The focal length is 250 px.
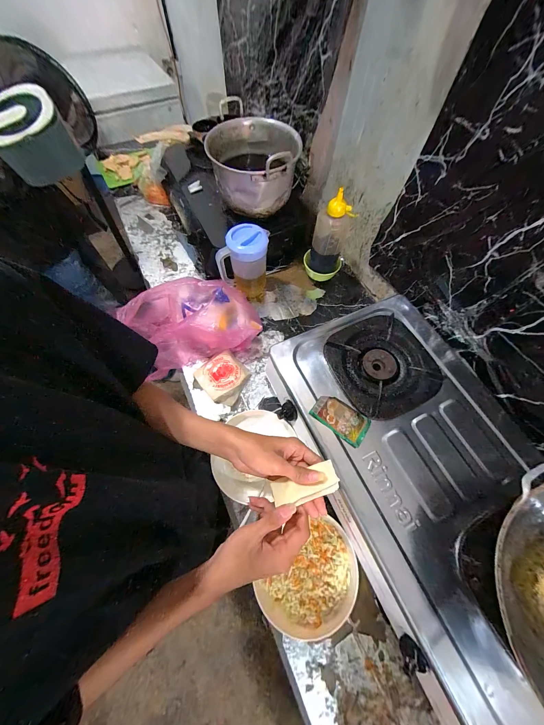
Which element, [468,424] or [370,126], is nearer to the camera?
[468,424]

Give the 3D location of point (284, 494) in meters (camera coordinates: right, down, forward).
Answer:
(0.017, 0.180, 0.340)

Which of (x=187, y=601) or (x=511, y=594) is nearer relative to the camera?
(x=187, y=601)

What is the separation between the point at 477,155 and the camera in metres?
0.401

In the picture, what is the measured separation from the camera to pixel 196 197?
2.546ft

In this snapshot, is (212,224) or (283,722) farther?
(283,722)

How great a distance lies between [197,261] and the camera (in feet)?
2.579

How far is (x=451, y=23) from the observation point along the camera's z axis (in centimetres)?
35.9

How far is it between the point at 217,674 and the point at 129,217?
1.702m

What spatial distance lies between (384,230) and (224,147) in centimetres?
49.3

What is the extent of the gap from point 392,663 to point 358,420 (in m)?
0.412

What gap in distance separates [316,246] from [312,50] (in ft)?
1.317

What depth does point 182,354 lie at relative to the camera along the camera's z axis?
637mm

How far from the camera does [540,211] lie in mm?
364

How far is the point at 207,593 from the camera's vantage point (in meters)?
0.288

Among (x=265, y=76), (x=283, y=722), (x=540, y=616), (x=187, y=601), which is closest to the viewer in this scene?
(x=187, y=601)

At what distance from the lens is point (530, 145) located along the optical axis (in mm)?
345

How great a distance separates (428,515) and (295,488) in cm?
25.8

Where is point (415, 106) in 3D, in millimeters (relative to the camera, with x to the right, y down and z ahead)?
(259, -461, 449)

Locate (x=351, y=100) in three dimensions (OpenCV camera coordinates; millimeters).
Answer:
(177, -585, 558)

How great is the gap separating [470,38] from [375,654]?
0.982 m

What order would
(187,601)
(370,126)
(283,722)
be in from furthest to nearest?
(283,722) → (370,126) → (187,601)

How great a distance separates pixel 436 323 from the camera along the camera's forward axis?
583mm
